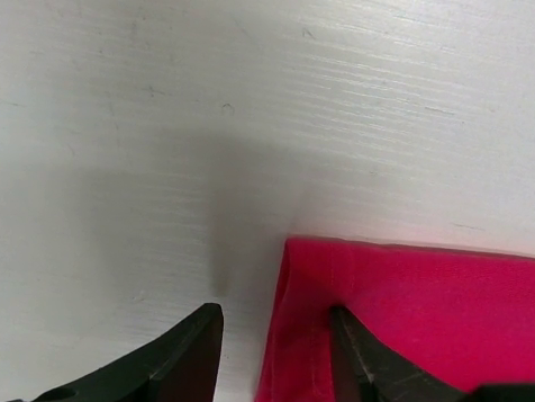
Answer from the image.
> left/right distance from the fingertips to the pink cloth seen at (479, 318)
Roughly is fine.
8 cm right
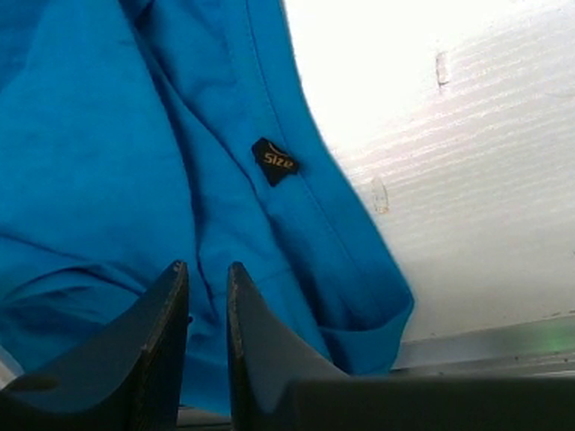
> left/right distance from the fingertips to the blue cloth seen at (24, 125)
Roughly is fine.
8 cm left
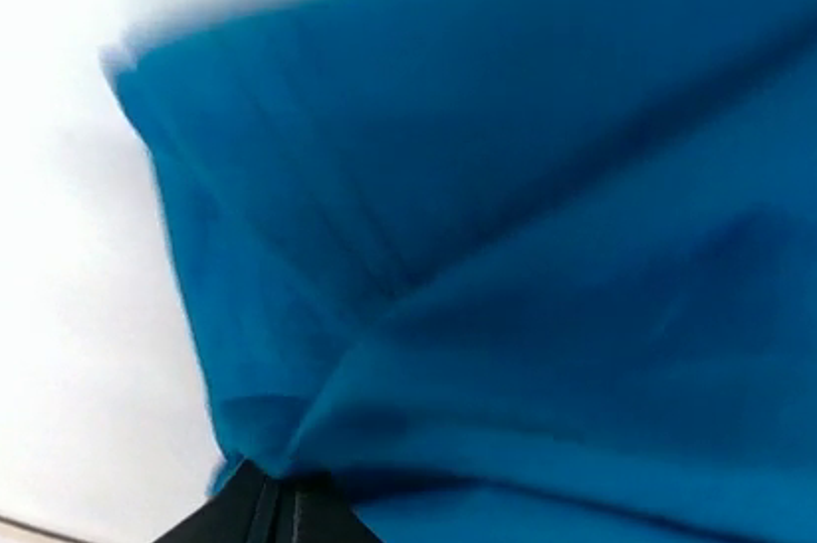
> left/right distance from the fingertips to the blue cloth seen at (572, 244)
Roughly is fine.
4 cm right
